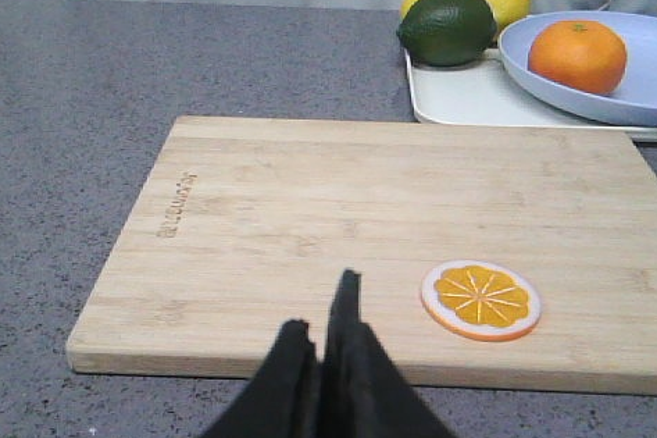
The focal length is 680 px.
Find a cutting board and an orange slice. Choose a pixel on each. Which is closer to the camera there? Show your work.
Cutting board: at (253, 212), depth ≈ 40.6 cm
Orange slice: at (481, 301), depth ≈ 33.7 cm
Compare the depths: 33.7 < 40.6
Closer: orange slice
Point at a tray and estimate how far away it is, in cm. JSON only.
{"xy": [478, 93], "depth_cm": 59.2}
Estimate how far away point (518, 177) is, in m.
0.446
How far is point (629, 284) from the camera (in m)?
0.357
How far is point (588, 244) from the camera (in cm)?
38.5
